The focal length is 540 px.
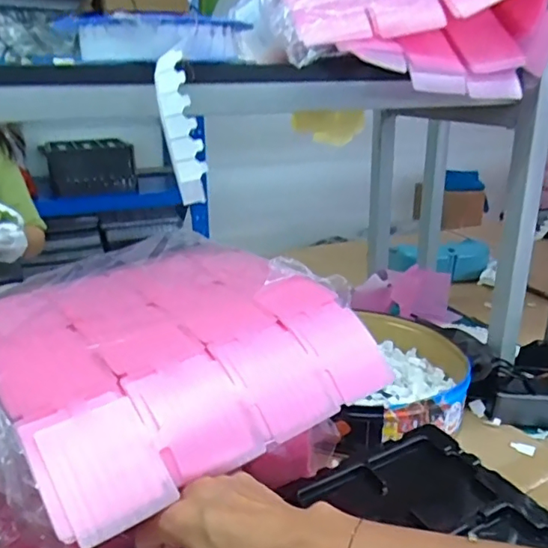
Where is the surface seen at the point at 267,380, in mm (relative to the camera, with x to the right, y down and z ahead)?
(-6, 93, 470)

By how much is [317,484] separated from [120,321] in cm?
24.3

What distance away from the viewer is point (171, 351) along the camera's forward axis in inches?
18.56

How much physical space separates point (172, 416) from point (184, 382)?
34 millimetres

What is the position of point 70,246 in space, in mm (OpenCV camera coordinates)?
(-855, -115, 2277)

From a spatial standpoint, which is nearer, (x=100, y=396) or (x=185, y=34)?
(x=100, y=396)

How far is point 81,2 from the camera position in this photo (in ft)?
6.297

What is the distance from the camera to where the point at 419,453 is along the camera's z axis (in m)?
0.551

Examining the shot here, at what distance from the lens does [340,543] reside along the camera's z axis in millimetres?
349

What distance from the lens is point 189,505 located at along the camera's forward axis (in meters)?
0.375

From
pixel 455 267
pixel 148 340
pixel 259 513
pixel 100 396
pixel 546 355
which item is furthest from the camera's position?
pixel 455 267

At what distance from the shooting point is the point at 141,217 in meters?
2.270

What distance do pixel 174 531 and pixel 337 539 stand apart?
11.0 centimetres

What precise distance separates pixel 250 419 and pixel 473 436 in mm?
404

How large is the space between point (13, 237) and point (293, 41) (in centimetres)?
82.4

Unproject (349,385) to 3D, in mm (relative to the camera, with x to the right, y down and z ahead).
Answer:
(69, 102, 498)

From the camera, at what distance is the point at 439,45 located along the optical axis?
1.863 ft

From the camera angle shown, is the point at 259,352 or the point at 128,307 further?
the point at 128,307

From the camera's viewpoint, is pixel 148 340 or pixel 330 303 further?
pixel 330 303

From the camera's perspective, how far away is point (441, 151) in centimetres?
128.1

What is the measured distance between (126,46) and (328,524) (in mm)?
447

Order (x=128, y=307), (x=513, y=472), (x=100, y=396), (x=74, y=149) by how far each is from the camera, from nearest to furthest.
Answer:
(x=100, y=396) < (x=128, y=307) < (x=513, y=472) < (x=74, y=149)

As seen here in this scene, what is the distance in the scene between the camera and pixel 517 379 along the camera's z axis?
0.755 meters
